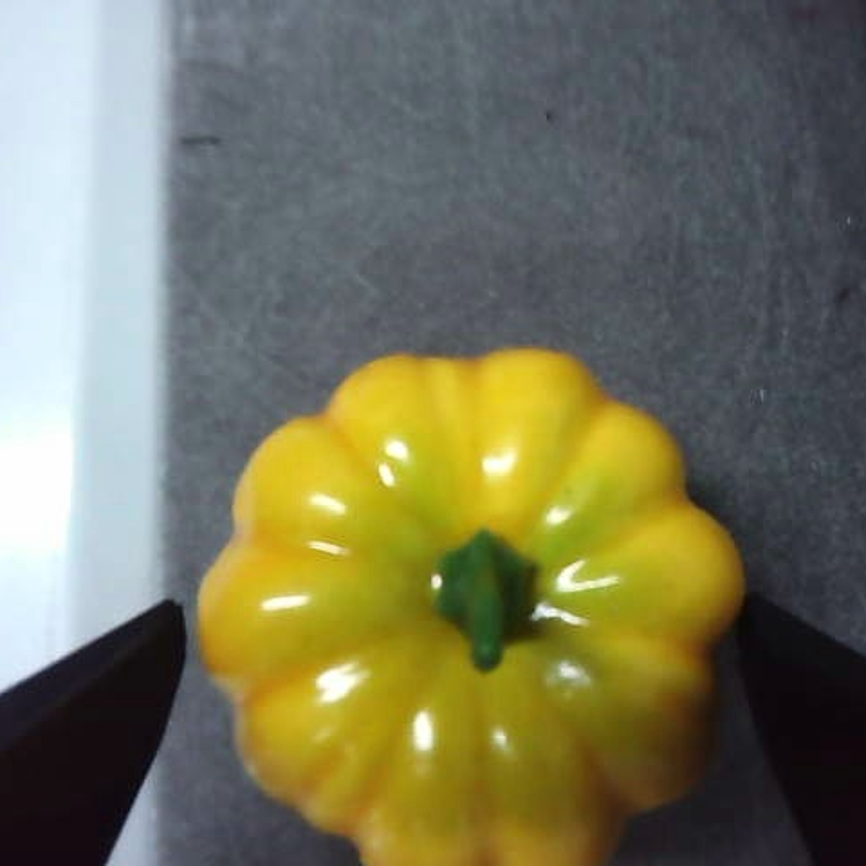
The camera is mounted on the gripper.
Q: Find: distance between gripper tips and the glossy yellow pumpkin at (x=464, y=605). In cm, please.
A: 2.2 cm
